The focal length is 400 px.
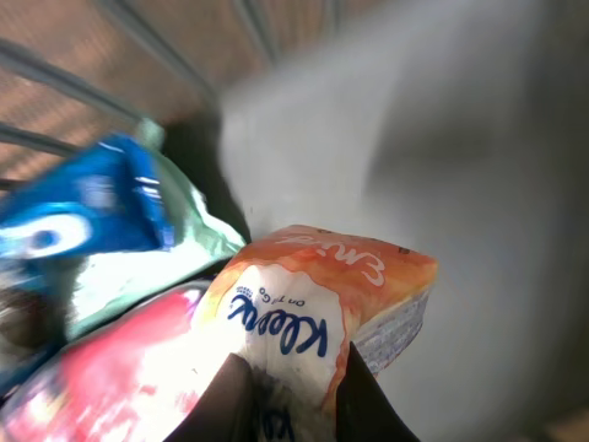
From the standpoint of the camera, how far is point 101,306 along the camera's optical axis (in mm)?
216

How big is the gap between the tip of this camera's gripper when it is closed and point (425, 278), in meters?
0.048

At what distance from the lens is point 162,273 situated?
0.693 ft

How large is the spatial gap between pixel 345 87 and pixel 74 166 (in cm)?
14.4

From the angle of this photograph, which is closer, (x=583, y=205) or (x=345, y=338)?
(x=345, y=338)

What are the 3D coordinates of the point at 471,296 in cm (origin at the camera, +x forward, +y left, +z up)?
(22.1, -9.8, -4.2)

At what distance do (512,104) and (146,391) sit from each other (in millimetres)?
234

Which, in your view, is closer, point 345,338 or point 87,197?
point 345,338

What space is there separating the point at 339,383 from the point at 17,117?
155mm

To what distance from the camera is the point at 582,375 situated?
0.706 ft

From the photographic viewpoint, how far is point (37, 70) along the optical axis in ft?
0.432

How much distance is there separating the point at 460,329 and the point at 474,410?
1.82 inches

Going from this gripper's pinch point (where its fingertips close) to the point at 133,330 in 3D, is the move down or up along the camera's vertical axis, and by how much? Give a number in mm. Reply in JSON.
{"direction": "down", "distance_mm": 20}

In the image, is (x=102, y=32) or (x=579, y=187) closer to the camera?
(x=102, y=32)

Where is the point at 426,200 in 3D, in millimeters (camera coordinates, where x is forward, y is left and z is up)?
(221, -72, 11)

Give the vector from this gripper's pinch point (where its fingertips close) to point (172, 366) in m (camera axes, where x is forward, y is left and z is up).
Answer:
(0.086, 0.053, -0.033)

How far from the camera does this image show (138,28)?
0.447 feet

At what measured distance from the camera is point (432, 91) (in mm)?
218

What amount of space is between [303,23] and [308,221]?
10.1cm

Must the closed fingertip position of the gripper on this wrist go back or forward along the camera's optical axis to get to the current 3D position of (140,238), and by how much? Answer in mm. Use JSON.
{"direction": "forward", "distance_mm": 96}

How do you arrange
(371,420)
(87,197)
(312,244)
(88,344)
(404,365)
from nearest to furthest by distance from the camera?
1. (371,420)
2. (312,244)
3. (87,197)
4. (88,344)
5. (404,365)

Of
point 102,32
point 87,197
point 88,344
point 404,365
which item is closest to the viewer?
point 102,32

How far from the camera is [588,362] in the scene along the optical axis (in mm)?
215

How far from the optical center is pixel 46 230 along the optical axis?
16.7 centimetres

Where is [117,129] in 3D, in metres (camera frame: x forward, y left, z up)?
(0.194, 0.088, 0.045)

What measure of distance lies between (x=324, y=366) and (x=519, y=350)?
195 millimetres

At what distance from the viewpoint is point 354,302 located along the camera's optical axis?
0.263 ft
